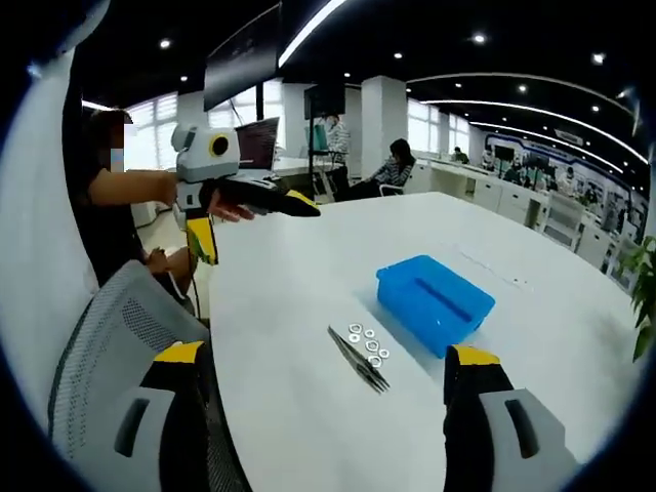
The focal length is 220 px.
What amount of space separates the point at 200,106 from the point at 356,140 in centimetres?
345.5

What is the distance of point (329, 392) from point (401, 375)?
8.8 centimetres

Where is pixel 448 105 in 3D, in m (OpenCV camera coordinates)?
(3.316, -4.039, 4.355)

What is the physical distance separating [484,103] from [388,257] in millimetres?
5732

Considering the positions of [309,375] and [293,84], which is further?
[293,84]

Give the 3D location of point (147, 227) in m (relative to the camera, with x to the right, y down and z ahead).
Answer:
(-3.223, -0.407, 2.817)

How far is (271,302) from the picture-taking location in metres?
0.34

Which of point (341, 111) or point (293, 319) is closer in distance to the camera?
point (293, 319)

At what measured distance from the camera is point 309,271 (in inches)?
16.89

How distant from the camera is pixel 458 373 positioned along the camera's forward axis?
2.77 inches

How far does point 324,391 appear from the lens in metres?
0.21

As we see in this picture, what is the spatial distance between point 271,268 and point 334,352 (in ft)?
0.78

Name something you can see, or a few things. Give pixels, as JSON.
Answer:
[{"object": "grey mesh chair", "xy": [114, 328]}]

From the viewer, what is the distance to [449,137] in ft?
16.59

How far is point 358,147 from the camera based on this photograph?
4497 mm

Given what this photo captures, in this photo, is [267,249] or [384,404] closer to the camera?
[384,404]

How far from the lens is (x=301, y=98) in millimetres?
3714

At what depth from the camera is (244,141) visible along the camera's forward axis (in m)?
0.85
